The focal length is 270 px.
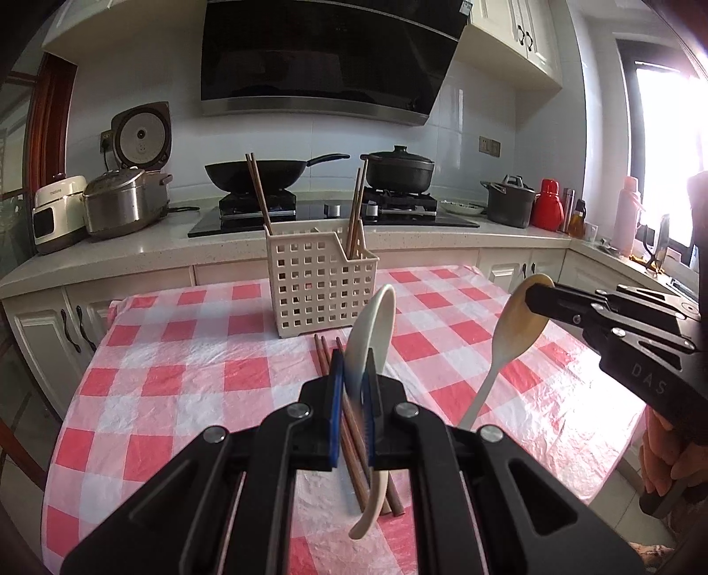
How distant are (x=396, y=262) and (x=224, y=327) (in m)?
0.416

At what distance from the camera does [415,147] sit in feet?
3.731

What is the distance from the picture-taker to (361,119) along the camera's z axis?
3.285 feet

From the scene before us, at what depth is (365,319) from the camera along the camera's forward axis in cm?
11.6

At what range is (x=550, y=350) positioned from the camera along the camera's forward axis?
361mm

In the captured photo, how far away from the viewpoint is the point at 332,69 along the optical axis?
2.384ft

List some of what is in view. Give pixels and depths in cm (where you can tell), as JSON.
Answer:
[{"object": "lidded pot", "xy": [400, 173], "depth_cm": 77.3}, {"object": "red checked tablecloth", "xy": [186, 376], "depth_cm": 28.2}, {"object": "cream perforated utensil basket", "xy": [320, 288], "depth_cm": 36.4}, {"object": "white ceramic spoon", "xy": [375, 322]}, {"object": "grey pot", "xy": [509, 201], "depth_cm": 86.8}, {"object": "hob", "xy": [332, 216]}]

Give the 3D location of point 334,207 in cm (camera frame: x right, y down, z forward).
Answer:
(-4.5, -20.3, 64.3)

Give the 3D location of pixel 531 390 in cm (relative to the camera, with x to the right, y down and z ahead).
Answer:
(23.3, 13.0, 28.5)

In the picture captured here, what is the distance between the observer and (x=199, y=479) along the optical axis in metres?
0.045

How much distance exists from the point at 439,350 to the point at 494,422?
5.44 inches

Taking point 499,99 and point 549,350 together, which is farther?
point 499,99

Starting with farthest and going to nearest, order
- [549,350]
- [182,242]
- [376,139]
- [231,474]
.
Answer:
[376,139]
[182,242]
[549,350]
[231,474]

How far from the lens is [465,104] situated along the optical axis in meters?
1.104

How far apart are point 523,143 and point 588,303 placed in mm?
1690

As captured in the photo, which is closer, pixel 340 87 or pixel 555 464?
pixel 555 464

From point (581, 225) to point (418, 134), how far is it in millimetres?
900

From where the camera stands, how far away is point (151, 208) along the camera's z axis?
2.072 feet
